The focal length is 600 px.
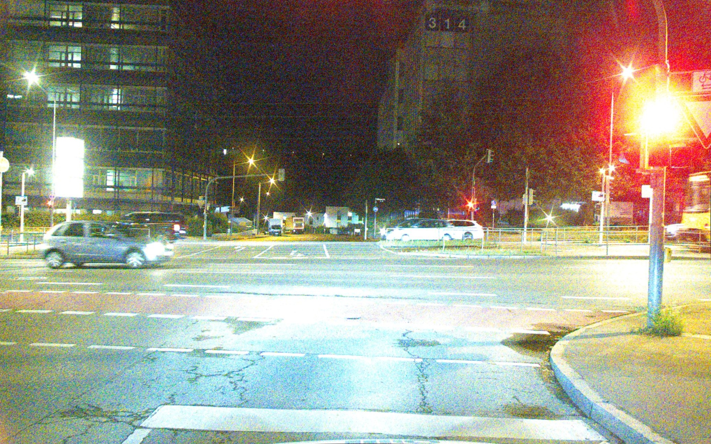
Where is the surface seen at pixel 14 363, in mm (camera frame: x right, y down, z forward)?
(-3584, 1429, 6185)

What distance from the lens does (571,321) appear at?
9.99 m

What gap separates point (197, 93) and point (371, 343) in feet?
210

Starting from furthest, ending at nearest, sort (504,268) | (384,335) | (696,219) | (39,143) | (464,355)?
(39,143)
(696,219)
(504,268)
(384,335)
(464,355)

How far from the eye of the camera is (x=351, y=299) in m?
12.0

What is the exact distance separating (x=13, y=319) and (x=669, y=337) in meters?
9.42

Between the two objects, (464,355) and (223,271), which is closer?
(464,355)

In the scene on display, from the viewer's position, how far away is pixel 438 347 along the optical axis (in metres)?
7.58

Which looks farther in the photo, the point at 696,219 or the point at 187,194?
the point at 187,194

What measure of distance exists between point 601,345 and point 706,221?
21573 mm

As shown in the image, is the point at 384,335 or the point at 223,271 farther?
the point at 223,271

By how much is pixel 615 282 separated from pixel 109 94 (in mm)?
57511

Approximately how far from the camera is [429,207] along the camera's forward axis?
6347cm

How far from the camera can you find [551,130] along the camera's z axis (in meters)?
52.9

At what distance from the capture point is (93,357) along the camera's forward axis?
6504 millimetres

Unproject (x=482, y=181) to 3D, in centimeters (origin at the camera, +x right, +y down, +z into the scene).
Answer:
(1266, -364, 6229)

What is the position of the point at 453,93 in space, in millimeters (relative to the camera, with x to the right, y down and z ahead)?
(8203, -10618, 53164)

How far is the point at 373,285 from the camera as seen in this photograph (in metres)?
14.6

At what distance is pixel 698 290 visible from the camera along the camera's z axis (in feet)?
47.4

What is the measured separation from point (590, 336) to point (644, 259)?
15710 mm

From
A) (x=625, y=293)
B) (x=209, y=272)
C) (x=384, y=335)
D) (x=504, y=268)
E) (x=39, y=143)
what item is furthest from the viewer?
(x=39, y=143)

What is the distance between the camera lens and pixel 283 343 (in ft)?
25.0

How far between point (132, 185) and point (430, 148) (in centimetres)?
2941
